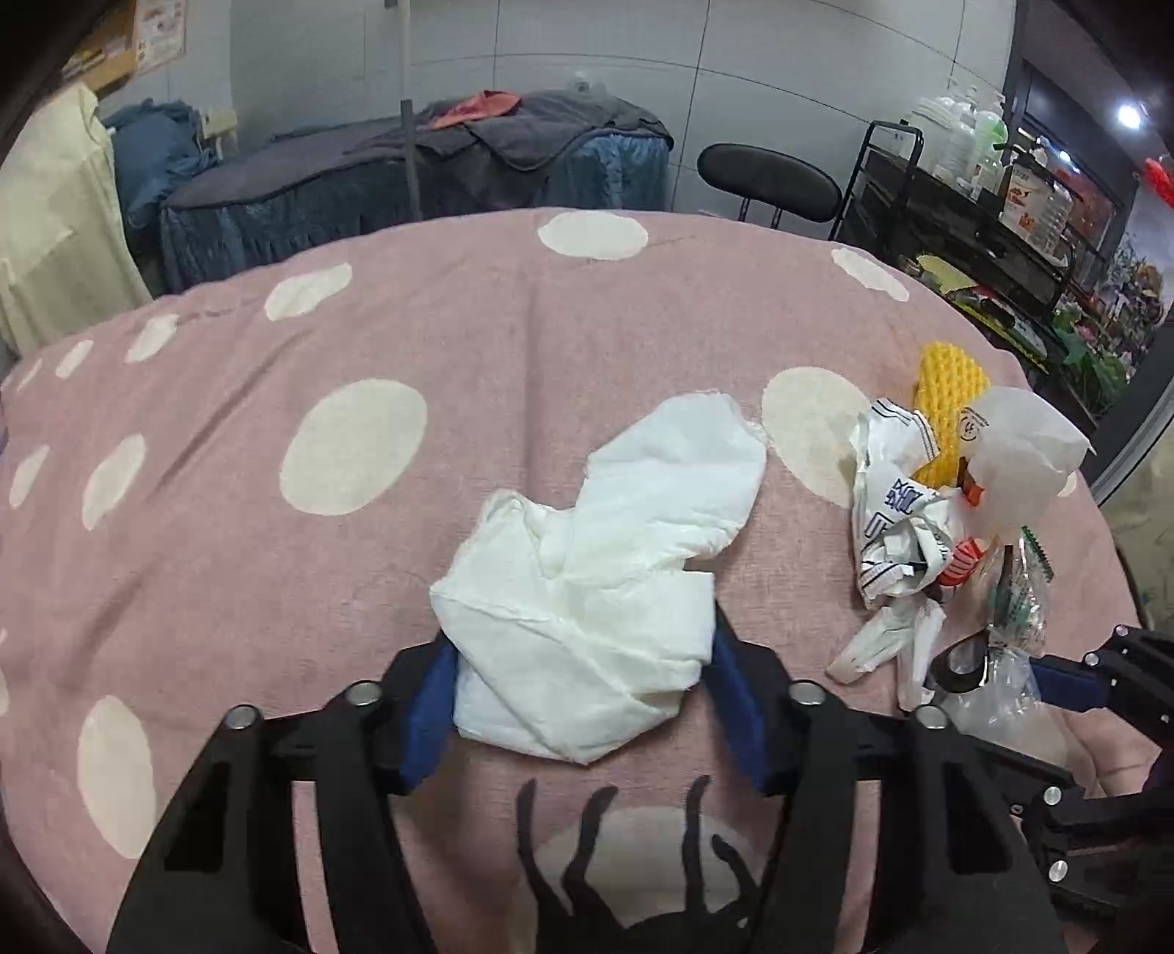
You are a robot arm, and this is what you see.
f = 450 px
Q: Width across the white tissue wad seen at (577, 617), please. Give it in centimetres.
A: That'd be about 6.1 centimetres.
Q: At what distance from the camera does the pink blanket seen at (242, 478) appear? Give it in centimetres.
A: Depth: 15.1 centimetres.
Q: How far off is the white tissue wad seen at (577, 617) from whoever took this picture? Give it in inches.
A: About 3.7 inches from the camera.
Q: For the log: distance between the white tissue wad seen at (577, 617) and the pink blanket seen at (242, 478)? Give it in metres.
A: About 0.160 metres, straight-line.
